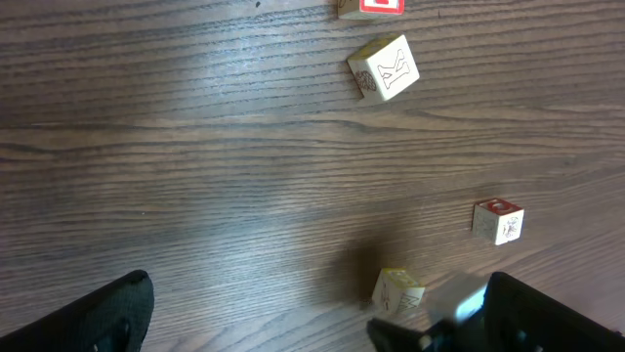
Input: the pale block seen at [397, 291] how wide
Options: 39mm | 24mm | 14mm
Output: 39mm
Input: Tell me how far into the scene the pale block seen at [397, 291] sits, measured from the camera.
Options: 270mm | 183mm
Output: 270mm
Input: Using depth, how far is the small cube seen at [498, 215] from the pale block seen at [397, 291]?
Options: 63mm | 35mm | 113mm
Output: 113mm
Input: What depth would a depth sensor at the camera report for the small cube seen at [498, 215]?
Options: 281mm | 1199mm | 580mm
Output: 281mm
